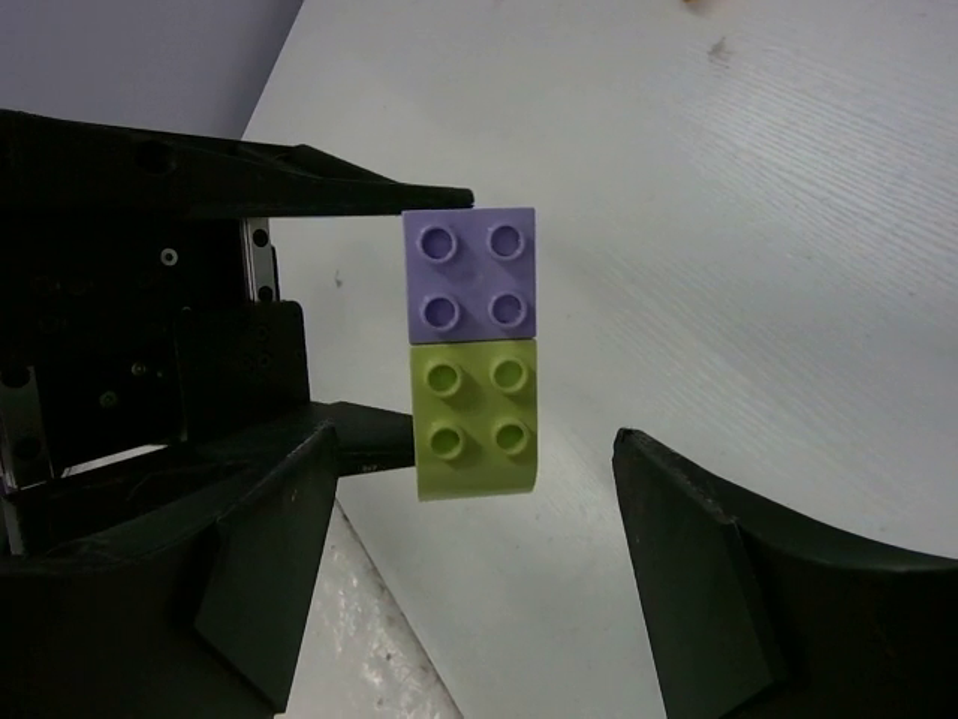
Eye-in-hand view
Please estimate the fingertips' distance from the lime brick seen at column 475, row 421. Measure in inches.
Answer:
0.2 inches.
